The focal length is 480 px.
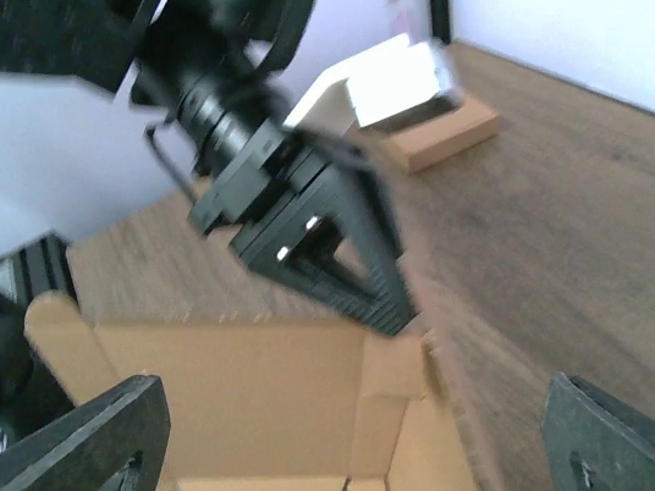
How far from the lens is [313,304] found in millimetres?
502

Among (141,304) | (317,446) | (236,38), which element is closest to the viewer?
(236,38)

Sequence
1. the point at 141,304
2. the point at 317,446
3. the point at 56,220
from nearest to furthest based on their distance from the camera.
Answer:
the point at 317,446 < the point at 141,304 < the point at 56,220

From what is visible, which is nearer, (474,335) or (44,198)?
(474,335)

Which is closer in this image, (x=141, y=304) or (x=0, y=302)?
(x=0, y=302)

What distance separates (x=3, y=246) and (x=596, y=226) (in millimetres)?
760

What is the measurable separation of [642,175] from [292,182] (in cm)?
47.6

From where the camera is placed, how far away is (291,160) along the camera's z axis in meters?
0.213

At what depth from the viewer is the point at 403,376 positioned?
220mm

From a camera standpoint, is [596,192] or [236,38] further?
[596,192]

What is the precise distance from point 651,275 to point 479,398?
20.6 cm

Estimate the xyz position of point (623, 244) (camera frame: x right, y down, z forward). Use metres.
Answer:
(0.295, 0.000, 0.458)

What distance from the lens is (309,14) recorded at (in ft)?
0.770

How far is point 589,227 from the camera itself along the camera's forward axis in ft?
1.580

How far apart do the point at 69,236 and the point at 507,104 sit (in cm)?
66.9

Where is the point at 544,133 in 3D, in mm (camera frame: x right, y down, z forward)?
(280, -144, 596)

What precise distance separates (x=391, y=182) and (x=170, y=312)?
1.000 feet

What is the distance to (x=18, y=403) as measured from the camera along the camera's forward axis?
0.423 m

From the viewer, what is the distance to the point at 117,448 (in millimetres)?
81

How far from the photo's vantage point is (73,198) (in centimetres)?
69.5

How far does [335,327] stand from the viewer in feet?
0.744

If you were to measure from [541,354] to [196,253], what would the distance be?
40.5 cm

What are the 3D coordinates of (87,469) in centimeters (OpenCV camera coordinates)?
(-3.5, 3.3, 7.3)
